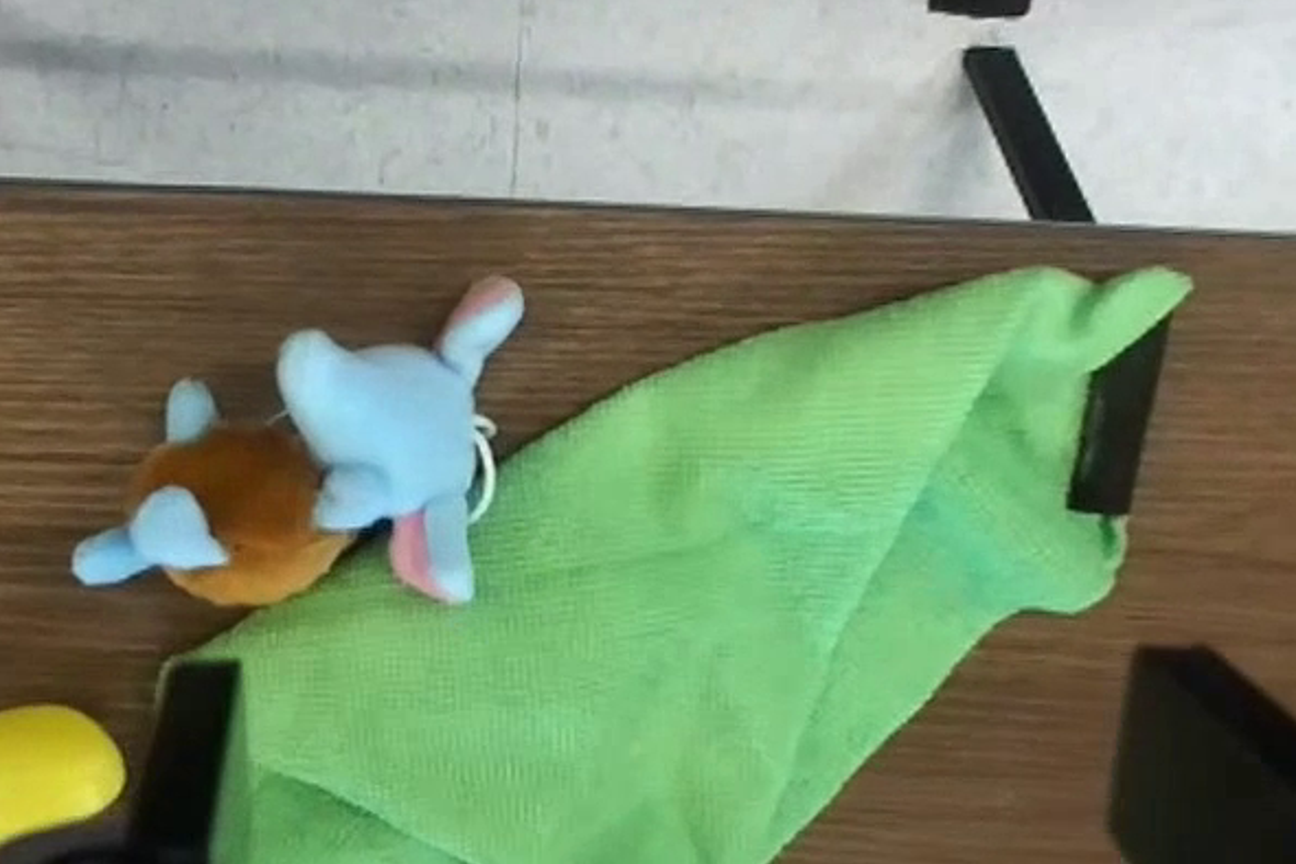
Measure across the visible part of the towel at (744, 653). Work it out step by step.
True span ≈ 11.4 cm
Endpoints: (591, 408), (834, 798)
Apparent span = √((834 - 591)² + (798 - 408)²) = 460 px
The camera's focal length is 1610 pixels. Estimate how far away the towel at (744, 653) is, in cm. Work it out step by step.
Distance from the camera = focal length · true span / apparent span = 1610 · 11.4 / 460 = 39.9 cm
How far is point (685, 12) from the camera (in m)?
1.027
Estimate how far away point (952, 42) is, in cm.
104.6
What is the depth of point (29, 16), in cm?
100.2
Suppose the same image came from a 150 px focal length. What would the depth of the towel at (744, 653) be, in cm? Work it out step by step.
Distance from the camera = focal length · true span / apparent span = 150 · 11.4 / 460 = 3.7 cm
